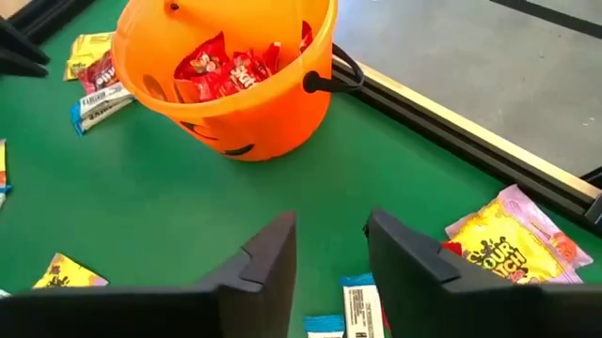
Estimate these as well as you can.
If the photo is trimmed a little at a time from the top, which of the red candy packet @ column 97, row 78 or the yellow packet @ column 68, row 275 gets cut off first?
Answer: the red candy packet
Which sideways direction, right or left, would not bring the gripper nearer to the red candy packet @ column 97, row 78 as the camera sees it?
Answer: right
